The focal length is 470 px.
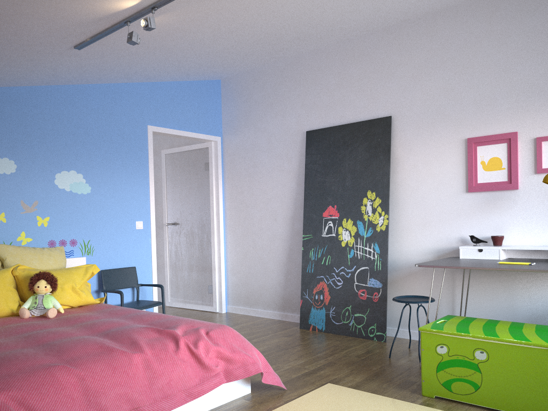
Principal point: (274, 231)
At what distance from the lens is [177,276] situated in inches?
243

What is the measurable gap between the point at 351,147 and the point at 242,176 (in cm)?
153

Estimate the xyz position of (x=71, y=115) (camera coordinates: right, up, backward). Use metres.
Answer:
(-1.85, 1.06, -4.33)

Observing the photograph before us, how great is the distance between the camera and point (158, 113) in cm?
505

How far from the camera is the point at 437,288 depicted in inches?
160

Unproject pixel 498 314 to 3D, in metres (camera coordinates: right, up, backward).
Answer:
(1.78, -0.66, -3.76)

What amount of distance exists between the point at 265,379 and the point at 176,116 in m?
3.34

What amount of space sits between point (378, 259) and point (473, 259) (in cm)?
85

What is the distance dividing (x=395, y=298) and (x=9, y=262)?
299 cm

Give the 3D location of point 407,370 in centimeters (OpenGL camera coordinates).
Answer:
(95, -99, -338)

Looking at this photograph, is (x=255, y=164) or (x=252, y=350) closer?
(x=252, y=350)

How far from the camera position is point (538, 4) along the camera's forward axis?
138 inches

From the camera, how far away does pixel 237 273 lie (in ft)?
18.6

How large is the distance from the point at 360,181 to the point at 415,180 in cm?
51

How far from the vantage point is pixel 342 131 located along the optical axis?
4603 millimetres

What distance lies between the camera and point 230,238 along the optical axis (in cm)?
572

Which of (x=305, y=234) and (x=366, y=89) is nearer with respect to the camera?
(x=366, y=89)

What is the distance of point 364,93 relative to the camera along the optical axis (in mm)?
4474

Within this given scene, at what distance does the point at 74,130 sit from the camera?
14.3 feet

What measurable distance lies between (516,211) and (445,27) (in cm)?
165

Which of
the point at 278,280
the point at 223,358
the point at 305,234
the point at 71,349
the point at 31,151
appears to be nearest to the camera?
the point at 71,349

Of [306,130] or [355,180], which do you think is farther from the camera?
[306,130]

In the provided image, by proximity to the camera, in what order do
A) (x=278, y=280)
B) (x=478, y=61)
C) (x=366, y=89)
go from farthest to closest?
(x=278, y=280) → (x=366, y=89) → (x=478, y=61)
